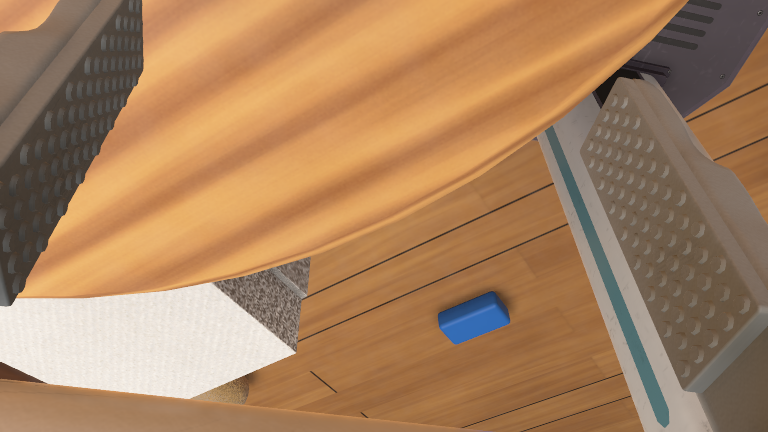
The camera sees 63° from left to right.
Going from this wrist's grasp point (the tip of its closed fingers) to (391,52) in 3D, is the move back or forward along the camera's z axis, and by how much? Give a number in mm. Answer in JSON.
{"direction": "forward", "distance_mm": 218}

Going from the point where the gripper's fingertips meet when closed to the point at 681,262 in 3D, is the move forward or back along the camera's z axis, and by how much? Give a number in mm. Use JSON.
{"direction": "back", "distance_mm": 31}

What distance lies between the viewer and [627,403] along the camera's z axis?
6.912 ft

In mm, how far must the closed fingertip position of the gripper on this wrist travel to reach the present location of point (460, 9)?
222

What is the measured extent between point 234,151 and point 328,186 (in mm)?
65

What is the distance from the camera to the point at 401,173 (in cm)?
41.8

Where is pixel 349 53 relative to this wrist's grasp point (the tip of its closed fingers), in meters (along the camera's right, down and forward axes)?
(-0.020, -0.061, 0.218)

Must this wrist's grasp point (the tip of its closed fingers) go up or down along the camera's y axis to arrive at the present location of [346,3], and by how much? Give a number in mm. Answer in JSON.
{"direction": "up", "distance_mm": 83}

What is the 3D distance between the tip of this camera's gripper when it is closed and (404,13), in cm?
21.8

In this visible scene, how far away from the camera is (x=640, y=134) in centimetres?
13.1

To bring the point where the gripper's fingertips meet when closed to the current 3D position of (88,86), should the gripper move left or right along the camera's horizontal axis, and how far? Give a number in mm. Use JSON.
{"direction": "left", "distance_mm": 49}

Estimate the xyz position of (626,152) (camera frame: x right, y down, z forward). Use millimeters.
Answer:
(52, -14, 134)

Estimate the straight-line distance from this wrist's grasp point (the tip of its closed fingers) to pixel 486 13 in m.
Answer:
0.226

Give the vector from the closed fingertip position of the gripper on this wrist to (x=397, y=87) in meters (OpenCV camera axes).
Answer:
(0.008, -0.044, 0.233)

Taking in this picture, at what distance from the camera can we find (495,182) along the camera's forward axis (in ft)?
4.841

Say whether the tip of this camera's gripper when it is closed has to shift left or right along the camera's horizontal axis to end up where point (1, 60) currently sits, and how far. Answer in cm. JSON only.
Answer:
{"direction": "left", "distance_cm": 5.7}

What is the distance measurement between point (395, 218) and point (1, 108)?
375 mm

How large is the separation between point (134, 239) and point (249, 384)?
1.638 m

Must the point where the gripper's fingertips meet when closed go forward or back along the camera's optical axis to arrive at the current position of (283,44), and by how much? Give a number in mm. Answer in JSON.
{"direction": "forward", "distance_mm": 213}

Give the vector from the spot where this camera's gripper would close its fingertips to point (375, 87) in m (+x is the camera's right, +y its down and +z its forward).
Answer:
(-0.005, -0.044, 0.232)
